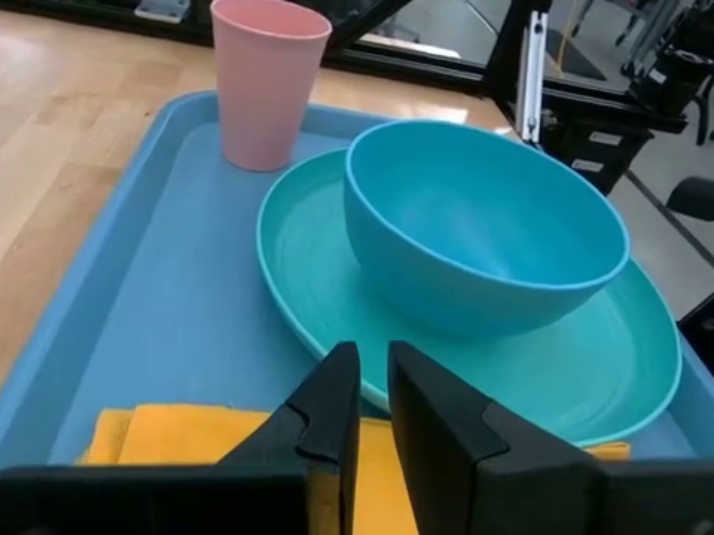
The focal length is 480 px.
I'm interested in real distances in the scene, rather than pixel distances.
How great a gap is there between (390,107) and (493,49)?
18.4 centimetres

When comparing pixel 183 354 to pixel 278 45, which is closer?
pixel 183 354

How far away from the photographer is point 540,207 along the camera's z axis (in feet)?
1.028

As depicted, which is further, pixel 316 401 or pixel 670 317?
pixel 670 317

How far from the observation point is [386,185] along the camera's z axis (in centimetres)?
31.1

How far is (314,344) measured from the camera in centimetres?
22.0

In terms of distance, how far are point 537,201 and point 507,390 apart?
124 mm

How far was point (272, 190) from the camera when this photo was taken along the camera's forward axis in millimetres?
299

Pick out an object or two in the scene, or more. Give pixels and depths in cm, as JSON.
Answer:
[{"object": "smooth blue plastic tray", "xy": [162, 283], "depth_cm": 27.2}]

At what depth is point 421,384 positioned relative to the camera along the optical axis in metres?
0.083

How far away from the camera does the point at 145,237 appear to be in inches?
11.70

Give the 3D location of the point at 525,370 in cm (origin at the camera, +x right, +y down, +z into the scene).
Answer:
(9.4, 5.8, 27.7)

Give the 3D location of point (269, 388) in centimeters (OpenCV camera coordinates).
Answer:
(-4.4, 6.0, 23.7)

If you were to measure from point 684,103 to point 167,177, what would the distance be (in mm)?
687

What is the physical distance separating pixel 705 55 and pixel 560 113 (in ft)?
0.645

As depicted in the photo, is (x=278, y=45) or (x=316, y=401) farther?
(x=278, y=45)

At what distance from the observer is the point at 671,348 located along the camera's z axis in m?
0.284

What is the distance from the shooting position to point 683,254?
207.9 centimetres
